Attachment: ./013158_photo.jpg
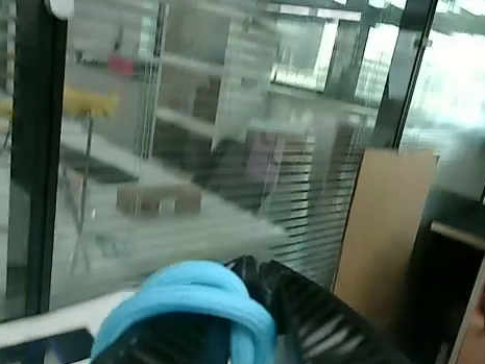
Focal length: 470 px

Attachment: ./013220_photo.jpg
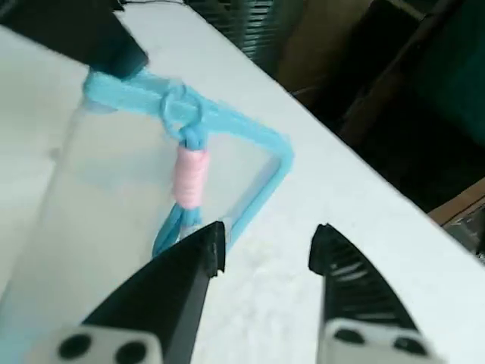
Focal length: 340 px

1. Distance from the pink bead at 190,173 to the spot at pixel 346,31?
139.5 cm
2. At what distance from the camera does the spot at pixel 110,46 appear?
14.5 cm
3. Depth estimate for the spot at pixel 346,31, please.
135.8 cm
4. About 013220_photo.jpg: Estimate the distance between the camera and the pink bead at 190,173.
16.3 cm
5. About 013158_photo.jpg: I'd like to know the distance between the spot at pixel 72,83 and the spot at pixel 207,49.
22.1 cm
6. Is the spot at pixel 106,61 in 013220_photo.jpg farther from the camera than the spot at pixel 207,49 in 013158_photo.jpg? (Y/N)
N
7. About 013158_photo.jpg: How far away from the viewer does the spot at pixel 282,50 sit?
87.6 cm
